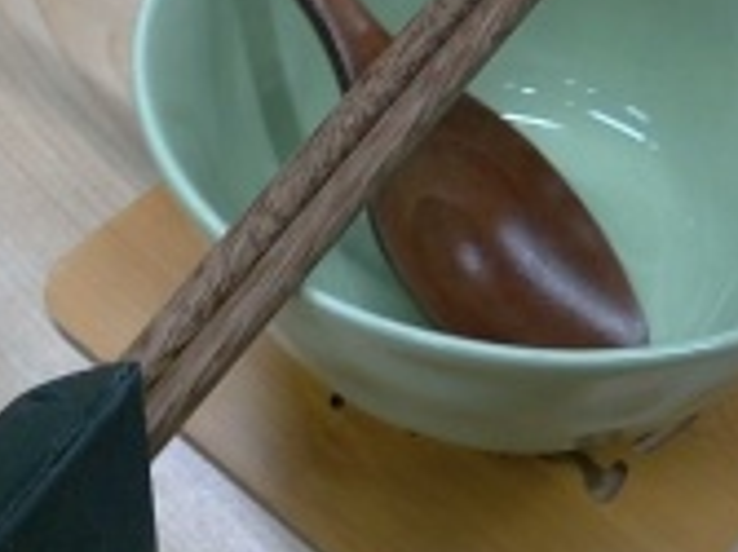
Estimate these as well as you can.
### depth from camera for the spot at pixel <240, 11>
Approximately 17.5 centimetres.

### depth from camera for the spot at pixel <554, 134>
Approximately 20.2 centimetres.

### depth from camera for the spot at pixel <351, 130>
Approximately 13.8 centimetres.

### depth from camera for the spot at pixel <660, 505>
Approximately 16.7 centimetres.

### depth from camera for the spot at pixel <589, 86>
Approximately 20.0 centimetres.

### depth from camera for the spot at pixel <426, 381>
Approximately 12.2 centimetres.

